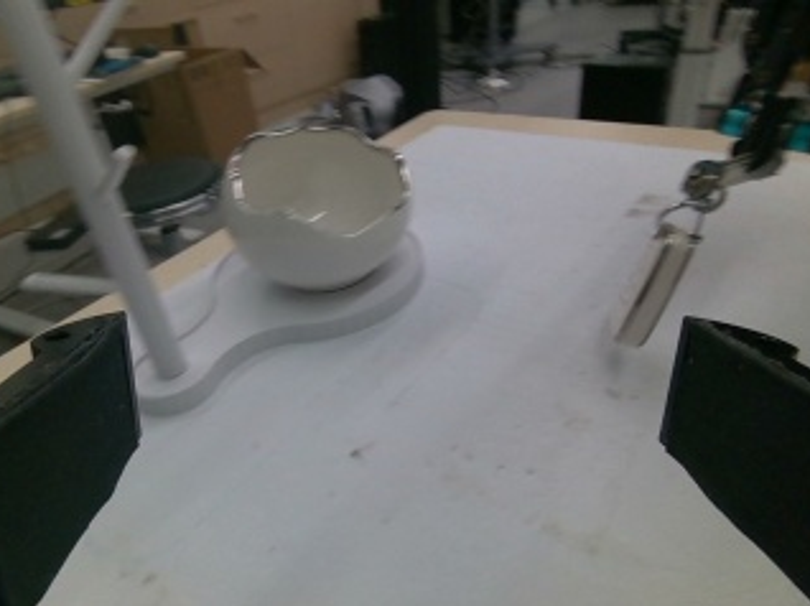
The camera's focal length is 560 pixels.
Centered and lined up on top of the tag near [653, 283], would the white bowl near [314, 189] extend past both ends of it?
A: no B: yes
B
If the robot was trying to centre the tag near [653, 283], did its aim overshoot to the left?
A: yes B: no
A
If a report wrongly lists one of the tag near [653, 283] or the white bowl near [314, 189] as the smaller, which one does it list?
A: the tag B: the white bowl
B
Is the horizontal gap from the tag near [653, 283] to the right edge bigger than half the image width?
A: no B: yes
A
